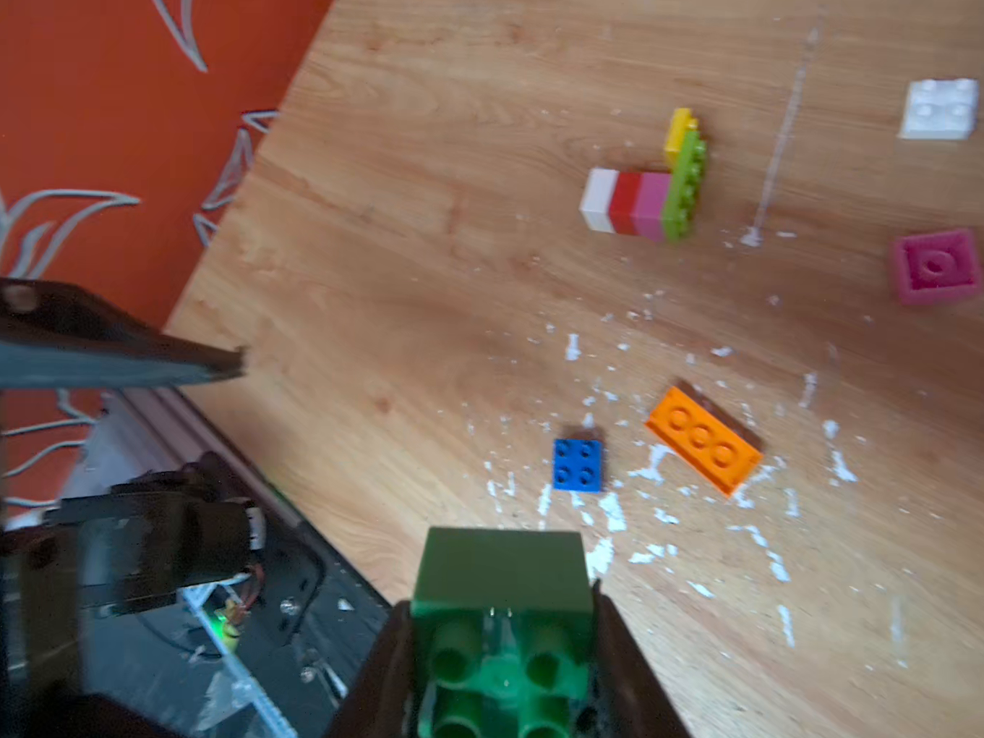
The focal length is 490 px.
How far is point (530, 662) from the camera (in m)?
0.080
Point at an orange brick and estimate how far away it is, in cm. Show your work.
Location: (683, 425)
Opposite edges: (686, 461), (719, 420)
Size in the image = sqrt((719 - 686)**2 + (461 - 420)**2) = 53 px
Physical size ~ 3.1 cm
Depth = focal length * physical size / size in the image = 490 * 3.1 / 53 = 28.7 cm
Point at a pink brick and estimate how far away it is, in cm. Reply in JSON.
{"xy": [654, 187], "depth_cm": 33.8}
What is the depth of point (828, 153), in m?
0.326
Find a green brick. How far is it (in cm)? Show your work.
Location: (505, 600)
Opposite edges: (416, 640), (591, 647)
Size in the image = sqrt((591 - 416)**2 + (647 - 640)**2) = 175 px
Physical size ~ 3.0 cm
Depth = focal length * physical size / size in the image = 490 * 3.0 / 175 = 8.4 cm
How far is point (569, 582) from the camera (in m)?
0.086
